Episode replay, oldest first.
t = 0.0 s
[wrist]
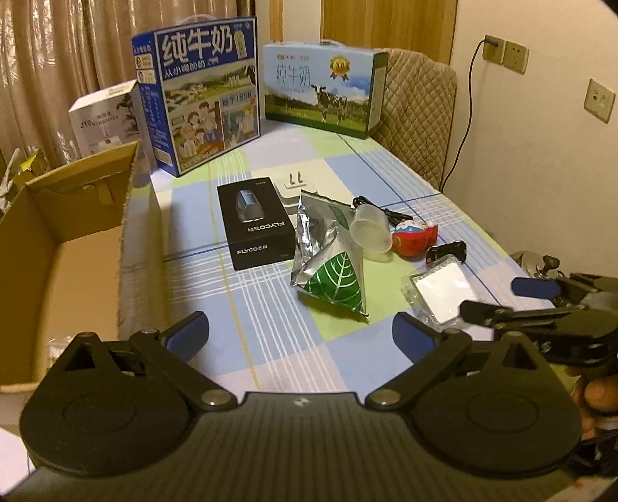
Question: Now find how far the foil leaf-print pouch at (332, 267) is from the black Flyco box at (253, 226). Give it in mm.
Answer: Around 103 mm, point to point.

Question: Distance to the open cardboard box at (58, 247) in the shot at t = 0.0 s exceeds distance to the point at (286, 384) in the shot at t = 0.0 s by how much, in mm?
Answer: The open cardboard box at (58, 247) in the shot at t = 0.0 s is 103 mm farther back.

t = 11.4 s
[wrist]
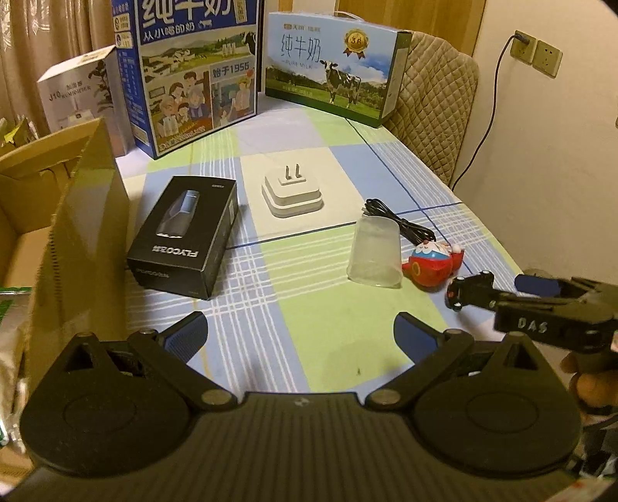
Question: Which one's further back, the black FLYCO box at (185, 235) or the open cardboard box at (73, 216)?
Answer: The black FLYCO box.

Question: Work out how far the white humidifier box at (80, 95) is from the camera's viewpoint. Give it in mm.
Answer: That's 289 mm.

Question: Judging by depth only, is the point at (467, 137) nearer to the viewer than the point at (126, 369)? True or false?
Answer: False.

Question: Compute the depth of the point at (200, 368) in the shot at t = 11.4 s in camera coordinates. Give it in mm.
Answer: It's about 210 mm away.

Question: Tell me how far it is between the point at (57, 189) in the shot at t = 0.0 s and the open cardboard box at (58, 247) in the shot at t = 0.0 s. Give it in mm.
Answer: It comes to 105 mm.

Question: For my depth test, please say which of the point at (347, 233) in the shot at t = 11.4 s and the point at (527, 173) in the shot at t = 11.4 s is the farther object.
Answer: The point at (527, 173) in the shot at t = 11.4 s is further away.

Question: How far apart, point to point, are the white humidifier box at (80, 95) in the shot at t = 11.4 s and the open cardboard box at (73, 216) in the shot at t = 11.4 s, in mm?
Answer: About 300 mm.

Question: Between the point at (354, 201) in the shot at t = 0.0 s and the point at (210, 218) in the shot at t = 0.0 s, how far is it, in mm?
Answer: roughly 210 mm

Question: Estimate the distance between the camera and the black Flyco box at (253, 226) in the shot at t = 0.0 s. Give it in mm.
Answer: Somewhere near 331 mm.

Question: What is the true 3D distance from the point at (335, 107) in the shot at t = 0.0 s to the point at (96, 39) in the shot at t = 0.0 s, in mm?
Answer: I get 1222 mm.

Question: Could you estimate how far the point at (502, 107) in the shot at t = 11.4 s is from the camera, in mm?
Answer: About 643 mm.

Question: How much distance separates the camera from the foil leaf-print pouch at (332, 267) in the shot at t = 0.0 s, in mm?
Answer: 296 mm or so.

